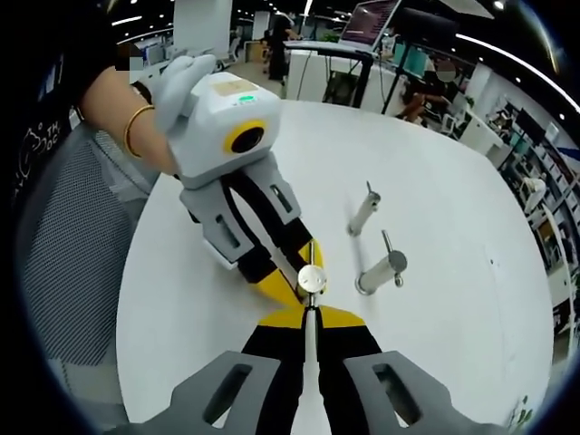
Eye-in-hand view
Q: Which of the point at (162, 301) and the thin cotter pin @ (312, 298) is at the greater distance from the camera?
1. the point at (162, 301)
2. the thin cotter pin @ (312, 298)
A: 1
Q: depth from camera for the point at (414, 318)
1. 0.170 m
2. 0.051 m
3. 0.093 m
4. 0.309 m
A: 1
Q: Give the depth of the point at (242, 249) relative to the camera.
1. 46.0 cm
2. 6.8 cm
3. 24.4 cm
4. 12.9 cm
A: 4
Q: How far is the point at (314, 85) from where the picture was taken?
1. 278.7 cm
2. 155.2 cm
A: 2
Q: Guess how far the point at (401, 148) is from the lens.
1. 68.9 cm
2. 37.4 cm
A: 2
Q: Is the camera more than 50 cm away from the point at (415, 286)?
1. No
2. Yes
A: 1
